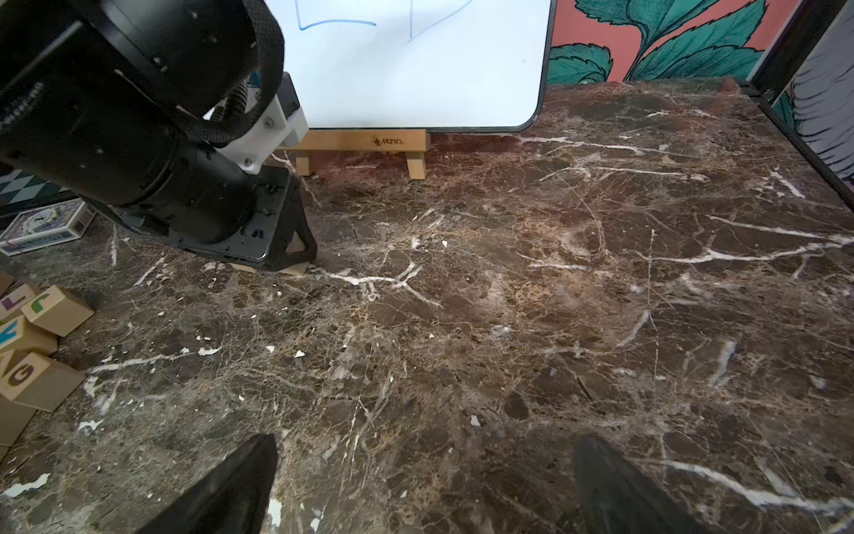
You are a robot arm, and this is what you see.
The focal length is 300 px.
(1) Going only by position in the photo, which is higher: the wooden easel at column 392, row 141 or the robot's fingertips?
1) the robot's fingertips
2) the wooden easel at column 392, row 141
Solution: 2
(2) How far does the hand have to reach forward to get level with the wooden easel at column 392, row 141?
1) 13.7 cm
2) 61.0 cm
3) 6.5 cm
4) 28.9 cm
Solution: 4
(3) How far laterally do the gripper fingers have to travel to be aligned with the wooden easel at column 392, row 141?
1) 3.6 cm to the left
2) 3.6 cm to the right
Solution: 1
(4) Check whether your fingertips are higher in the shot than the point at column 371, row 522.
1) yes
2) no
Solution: 1
